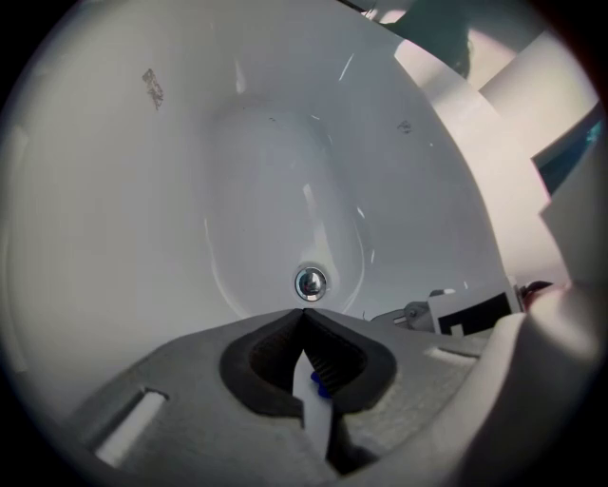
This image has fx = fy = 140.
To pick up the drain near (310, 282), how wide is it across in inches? Just about 2.6 in.
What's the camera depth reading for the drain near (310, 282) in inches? Estimated at 11.2 in.
